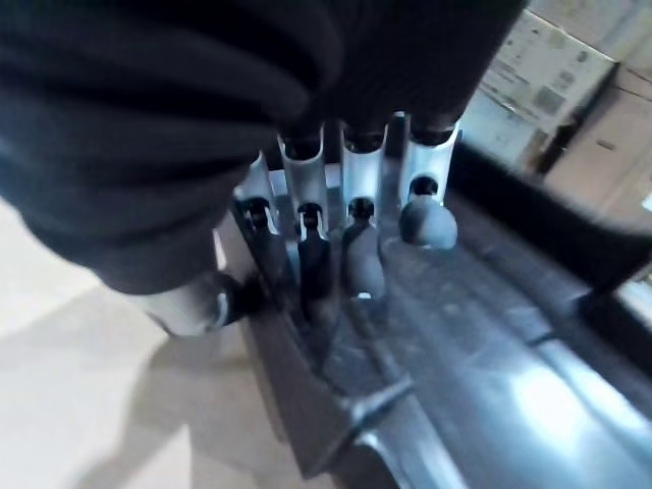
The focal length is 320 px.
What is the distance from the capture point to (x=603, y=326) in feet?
0.43

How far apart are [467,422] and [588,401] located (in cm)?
5.3

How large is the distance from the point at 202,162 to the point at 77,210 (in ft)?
0.09

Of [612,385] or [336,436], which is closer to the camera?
[336,436]

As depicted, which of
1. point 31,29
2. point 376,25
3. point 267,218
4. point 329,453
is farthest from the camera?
point 267,218

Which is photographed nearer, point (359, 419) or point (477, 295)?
point (359, 419)

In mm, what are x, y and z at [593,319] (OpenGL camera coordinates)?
(119, -25, -134)

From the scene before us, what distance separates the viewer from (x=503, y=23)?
0.07 m

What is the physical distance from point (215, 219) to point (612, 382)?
16.2 cm

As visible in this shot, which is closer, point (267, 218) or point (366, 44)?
point (366, 44)

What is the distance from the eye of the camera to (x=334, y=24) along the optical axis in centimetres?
6.0

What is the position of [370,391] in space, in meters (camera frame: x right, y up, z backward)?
(0.021, -0.046, -0.111)

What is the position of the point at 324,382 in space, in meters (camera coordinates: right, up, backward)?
(0.004, -0.033, -0.086)

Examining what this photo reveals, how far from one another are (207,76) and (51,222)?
46mm

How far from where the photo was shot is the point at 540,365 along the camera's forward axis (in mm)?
128

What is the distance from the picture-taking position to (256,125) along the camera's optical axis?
0.07 m

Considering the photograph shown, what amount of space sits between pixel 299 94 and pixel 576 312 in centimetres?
14.8

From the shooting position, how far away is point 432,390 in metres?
0.11

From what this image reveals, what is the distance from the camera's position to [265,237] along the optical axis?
0.13m

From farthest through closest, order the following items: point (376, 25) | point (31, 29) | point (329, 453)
point (329, 453) → point (376, 25) → point (31, 29)

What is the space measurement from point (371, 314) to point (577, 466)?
3.33 inches

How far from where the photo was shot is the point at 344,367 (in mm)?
116

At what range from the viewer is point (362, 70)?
72mm
